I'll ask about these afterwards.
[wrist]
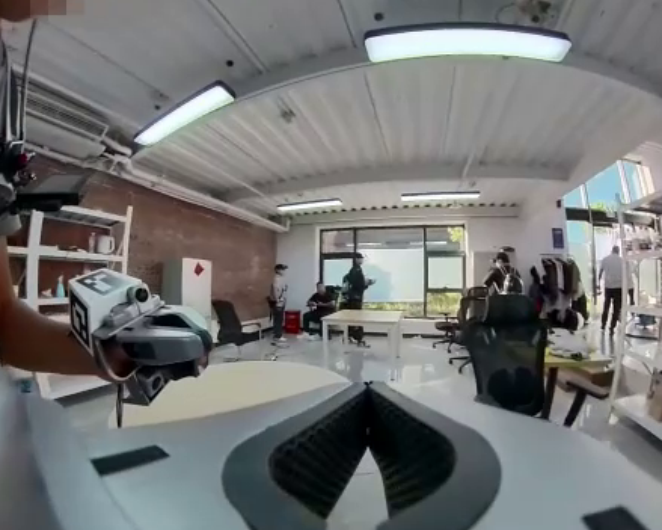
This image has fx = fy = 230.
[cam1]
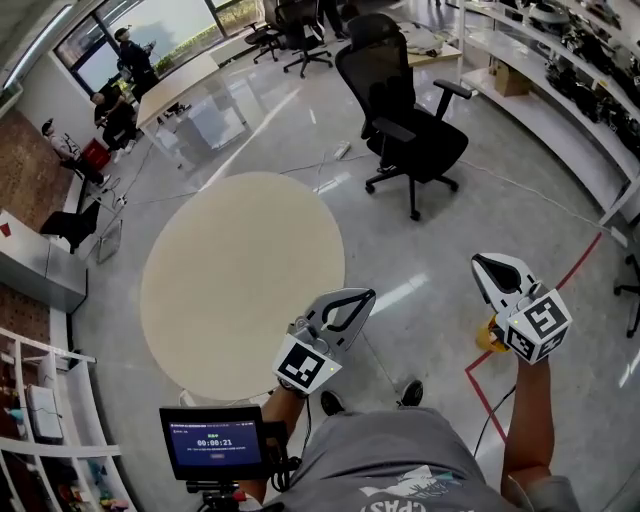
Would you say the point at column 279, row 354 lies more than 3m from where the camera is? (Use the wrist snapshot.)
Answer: yep
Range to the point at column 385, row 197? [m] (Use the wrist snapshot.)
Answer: 4.5m
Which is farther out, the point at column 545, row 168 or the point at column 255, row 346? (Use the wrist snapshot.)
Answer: the point at column 255, row 346
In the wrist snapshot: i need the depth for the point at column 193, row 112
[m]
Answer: 1.6m
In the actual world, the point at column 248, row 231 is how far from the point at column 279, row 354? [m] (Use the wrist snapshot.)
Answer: 2.7m
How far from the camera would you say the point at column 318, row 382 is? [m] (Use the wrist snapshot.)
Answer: 1.1m
